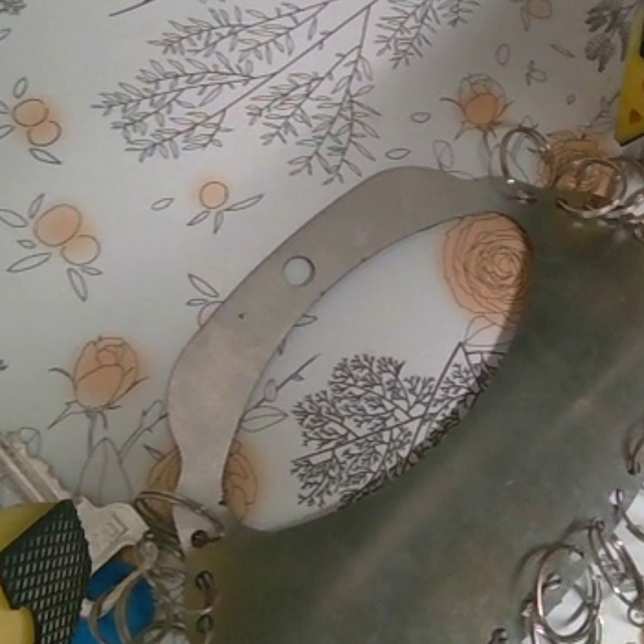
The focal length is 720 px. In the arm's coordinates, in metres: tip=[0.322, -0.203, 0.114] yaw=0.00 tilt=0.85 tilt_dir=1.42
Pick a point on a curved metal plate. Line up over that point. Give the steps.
Curved metal plate: at (360, 600)
Spot straight below the gripper: (357, 545)
Error right in the picture ≈ 0.001 m
Error up in the picture ≈ -0.013 m
Picture right, in the arm's axes = (cos(yaw), sin(yaw)) = (cos(0.00), sin(0.00)) = (1.000, 0.000)
Picture up, in the arm's axes = (-sin(yaw), cos(yaw)) = (0.000, 1.000)
Move = error right × picture right + error up × picture up = 0.001 × (1.000, 0.000) + (-0.013) × (0.000, 1.000) = (0.001, -0.013) m
Goal = tip + move = (0.322, -0.203) + (0.001, -0.013) = (0.323, -0.216) m
Distance to move = √(0.001² + (-0.013)²) = 0.013 m
Lined up to begin with (within 0.02 m)? 0.013 < 0.02, so yes
